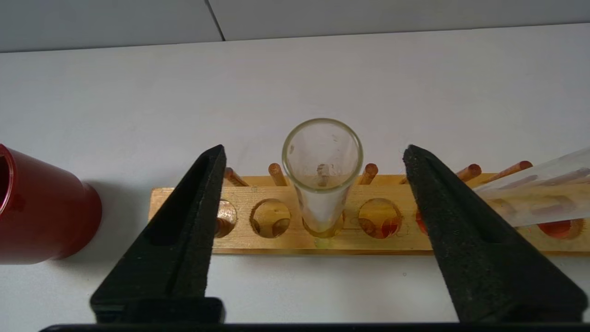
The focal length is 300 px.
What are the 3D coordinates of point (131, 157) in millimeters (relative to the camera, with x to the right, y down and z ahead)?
(-158, -7, 290)

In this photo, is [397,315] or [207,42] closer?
[397,315]

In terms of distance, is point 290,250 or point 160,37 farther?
point 160,37

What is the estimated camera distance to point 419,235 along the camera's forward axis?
0.157 m

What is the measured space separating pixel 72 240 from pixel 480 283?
0.283 metres

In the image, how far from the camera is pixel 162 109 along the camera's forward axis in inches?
12.03

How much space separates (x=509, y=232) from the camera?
77mm

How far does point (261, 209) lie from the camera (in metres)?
0.173

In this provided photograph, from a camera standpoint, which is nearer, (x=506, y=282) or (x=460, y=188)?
(x=506, y=282)

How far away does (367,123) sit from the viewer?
0.910 feet

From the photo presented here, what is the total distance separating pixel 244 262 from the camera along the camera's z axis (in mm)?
246

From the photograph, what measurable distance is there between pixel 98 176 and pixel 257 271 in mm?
181

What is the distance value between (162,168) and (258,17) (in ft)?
0.573

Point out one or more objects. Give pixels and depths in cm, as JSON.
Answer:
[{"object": "dark red cup", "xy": [41, 207], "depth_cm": 20.4}, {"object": "wooden rack", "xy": [350, 240], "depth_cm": 16.0}]

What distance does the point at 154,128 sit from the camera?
29.8 cm

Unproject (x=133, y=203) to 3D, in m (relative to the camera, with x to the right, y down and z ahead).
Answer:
(-0.147, 0.036, 0.274)

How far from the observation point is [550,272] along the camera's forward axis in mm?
67

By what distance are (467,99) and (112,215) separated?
1.136 ft
